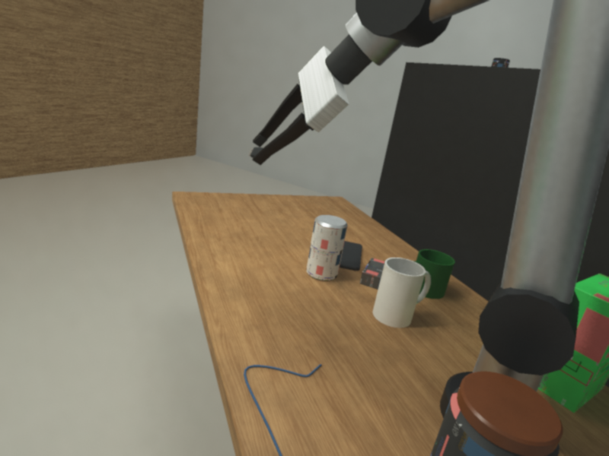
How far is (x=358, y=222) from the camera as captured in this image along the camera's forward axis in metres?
1.184

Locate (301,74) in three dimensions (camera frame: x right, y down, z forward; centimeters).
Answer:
(-0.4, -23.4, 60.7)

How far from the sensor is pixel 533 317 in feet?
1.338

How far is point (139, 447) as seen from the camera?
3.854 ft

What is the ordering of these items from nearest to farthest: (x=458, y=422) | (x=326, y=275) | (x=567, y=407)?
(x=458, y=422), (x=567, y=407), (x=326, y=275)

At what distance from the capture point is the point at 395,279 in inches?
26.07

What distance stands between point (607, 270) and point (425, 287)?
14.11 inches

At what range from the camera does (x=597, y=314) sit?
20.50 inches

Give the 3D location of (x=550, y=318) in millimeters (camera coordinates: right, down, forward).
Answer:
(246, 90, 399)

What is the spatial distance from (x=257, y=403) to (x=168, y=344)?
1253mm

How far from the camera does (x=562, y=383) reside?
0.563 meters

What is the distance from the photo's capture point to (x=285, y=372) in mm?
544

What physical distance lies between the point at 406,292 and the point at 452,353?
120mm

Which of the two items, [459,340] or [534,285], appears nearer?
[534,285]

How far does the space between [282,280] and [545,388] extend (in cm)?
46.5

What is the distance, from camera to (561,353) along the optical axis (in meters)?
0.400

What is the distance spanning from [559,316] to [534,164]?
15.3 centimetres

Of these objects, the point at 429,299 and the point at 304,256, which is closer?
the point at 429,299

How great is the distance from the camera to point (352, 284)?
0.811 meters

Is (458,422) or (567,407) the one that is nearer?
(458,422)

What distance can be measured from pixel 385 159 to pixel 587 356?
0.991m

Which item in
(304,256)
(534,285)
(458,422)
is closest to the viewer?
(458,422)

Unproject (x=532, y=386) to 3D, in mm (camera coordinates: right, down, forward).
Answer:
(258, 179, 450)
